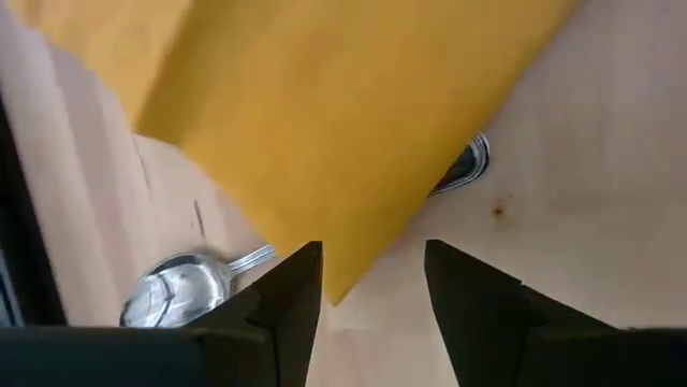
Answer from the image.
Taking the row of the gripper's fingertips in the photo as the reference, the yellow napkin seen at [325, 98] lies above it.
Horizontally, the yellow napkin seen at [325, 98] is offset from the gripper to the left.
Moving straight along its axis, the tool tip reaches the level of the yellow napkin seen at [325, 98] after 34mm.
